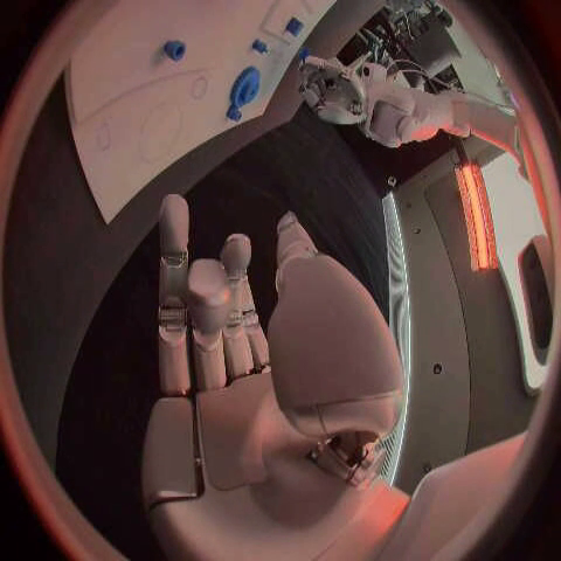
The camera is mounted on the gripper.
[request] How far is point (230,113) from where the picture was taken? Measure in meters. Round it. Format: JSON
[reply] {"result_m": 0.20}
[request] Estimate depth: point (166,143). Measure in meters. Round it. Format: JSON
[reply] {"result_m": 0.14}
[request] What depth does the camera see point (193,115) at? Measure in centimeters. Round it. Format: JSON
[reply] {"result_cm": 14}
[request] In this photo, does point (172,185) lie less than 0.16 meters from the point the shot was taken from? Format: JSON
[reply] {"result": false}
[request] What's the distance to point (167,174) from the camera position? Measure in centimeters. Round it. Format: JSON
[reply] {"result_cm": 19}
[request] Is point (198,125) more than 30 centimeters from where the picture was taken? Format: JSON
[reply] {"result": false}
